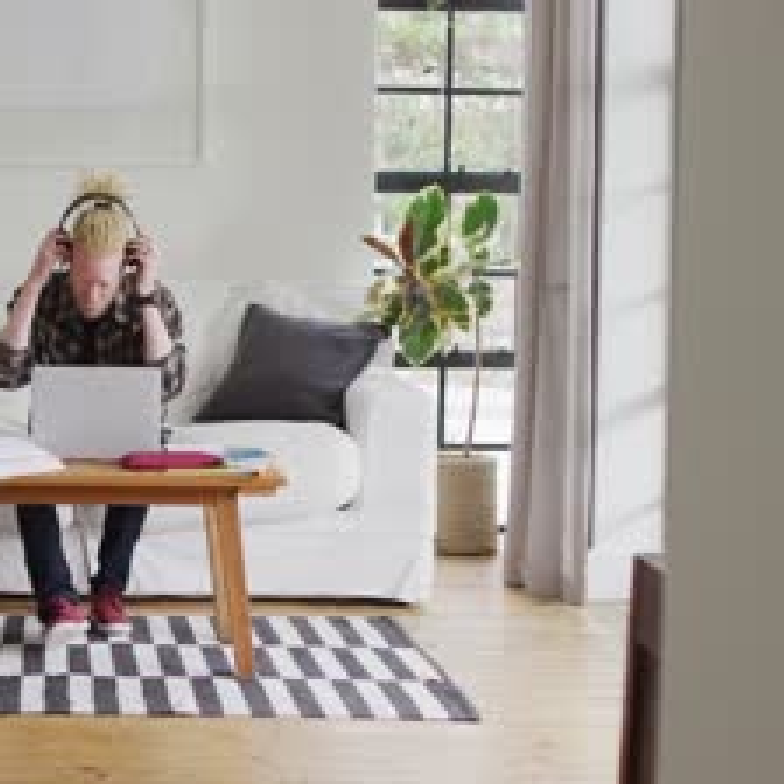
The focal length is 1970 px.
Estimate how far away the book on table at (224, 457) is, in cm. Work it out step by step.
Edges: (170, 453), (273, 455)
Physical size ≈ 23.3 cm
Size in the image = √((273 - 170)² + (455 - 453)²) = 103 px
Distance = focal length · physical size / size in the image = 1970 · 23.3 / 103 = 445.6 cm
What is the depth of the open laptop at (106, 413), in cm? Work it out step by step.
Edges: (30, 413), (165, 413)
Physical size ≈ 30.8 cm
Size in the image = 165 - 30 = 135 px
Distance = focal length · physical size / size in the image = 1970 · 30.8 / 135 = 449.5 cm
